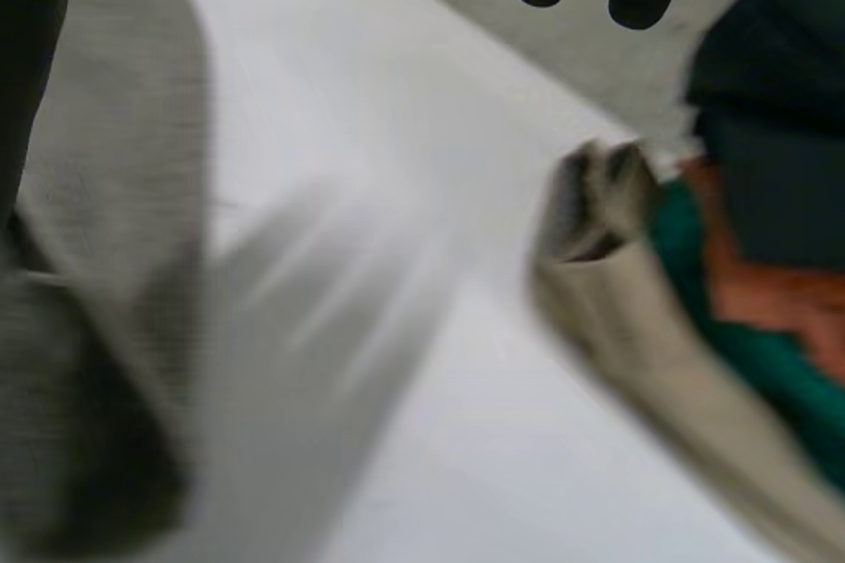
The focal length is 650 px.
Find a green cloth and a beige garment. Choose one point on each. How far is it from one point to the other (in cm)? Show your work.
Green cloth: at (826, 416), depth ≈ 27.4 cm
Beige garment: at (599, 281), depth ≈ 28.5 cm
Difference across the image ≈ 10.9 cm
Depth difference = 28.5 - 27.4 = 1.1 cm
Straight-line distance = sqrt(difference across the image^2 + depth difference^2) = sqrt(10.9^2 + 1.1^2) = 11.0 cm
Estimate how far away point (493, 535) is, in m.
0.224
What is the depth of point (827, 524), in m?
0.272
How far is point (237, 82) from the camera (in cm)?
36.4
